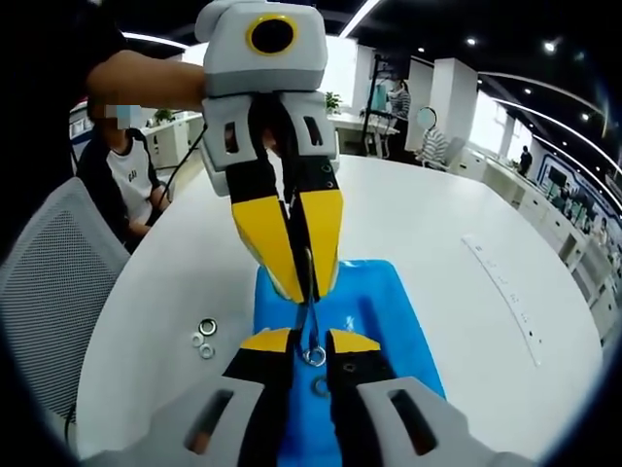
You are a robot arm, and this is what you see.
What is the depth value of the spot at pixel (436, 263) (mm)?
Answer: It's roughly 265 mm from the lens.
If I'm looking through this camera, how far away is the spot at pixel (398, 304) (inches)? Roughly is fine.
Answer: Estimated at 6 in.
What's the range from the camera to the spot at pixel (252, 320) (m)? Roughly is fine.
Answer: Somewhere near 0.18 m.
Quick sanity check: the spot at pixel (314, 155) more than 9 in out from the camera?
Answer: no
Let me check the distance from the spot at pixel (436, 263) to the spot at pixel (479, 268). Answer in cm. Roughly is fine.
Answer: Around 10 cm, point to point.
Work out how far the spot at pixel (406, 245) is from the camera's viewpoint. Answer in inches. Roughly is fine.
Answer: The spot at pixel (406, 245) sits about 12 in away.
